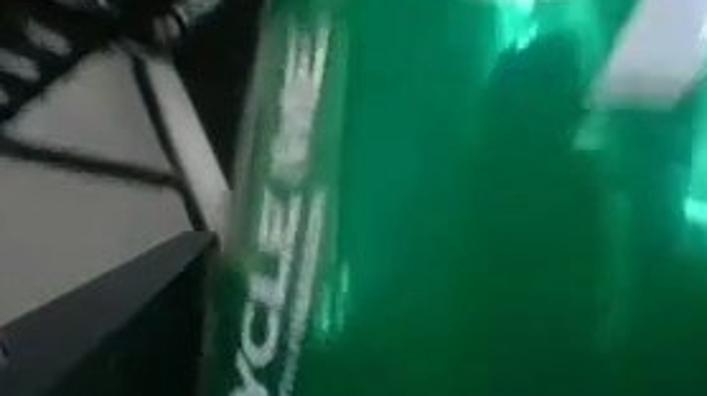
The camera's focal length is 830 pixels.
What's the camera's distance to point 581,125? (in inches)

2.7

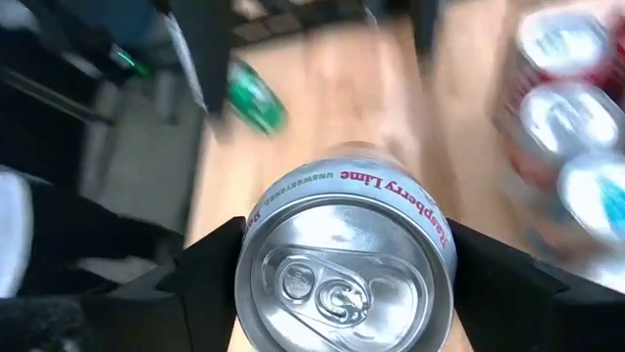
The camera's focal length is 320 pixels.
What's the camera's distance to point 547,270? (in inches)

2.7

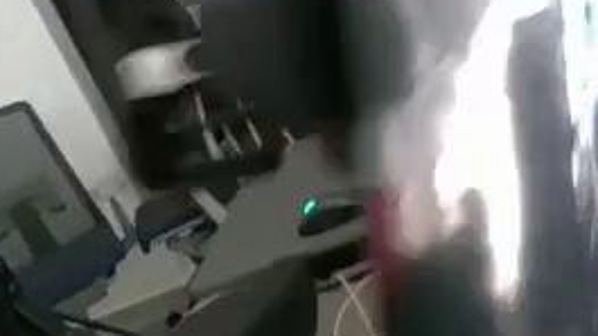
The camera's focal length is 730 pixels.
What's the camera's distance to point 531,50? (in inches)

3.2

